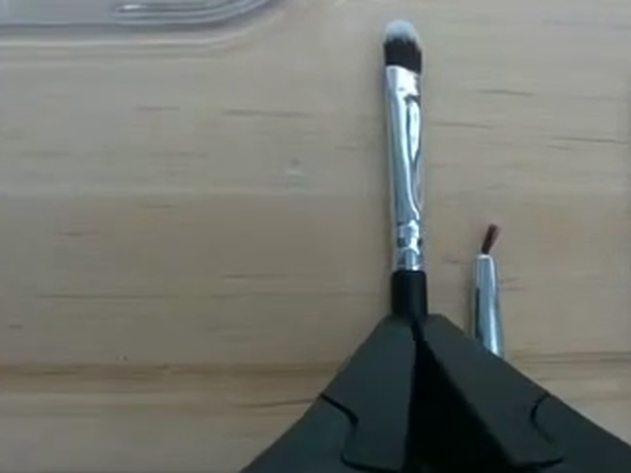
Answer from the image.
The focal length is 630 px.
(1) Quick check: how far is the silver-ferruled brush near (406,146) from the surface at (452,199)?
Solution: 13 mm
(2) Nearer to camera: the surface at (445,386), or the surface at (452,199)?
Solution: The surface at (445,386)
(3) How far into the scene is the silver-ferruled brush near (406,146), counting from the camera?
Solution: 118 mm
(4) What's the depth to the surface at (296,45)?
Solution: 123 mm
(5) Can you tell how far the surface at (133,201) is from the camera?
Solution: 117 mm
